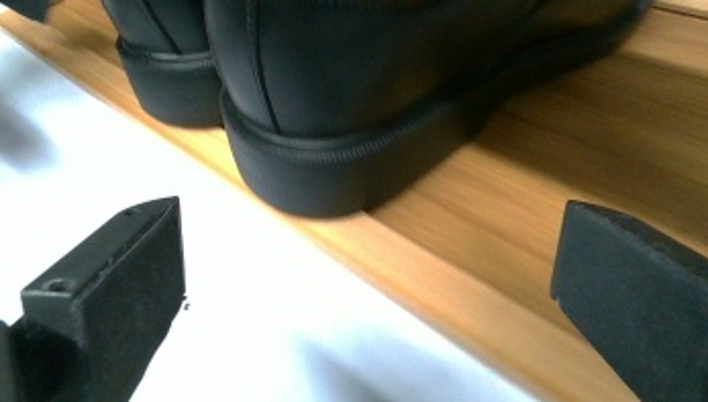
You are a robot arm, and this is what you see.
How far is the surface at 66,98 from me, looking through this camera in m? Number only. 0.245
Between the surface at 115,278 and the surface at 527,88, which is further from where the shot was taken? surface at 527,88
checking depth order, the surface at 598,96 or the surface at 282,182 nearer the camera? surface at 282,182
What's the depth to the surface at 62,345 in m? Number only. 0.058
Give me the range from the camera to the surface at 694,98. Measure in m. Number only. 0.195
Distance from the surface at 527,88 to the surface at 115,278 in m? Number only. 0.192
